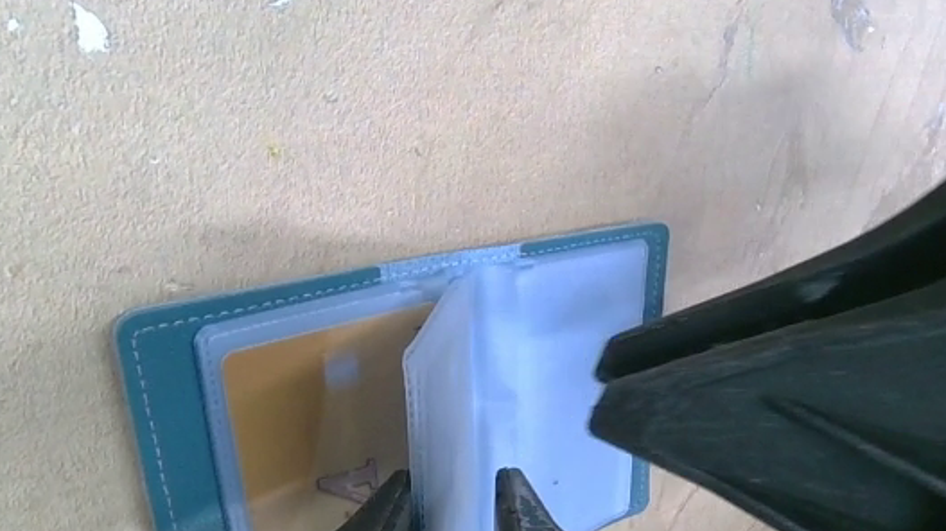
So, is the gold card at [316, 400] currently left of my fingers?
yes
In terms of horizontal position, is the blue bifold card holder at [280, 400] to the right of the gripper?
no
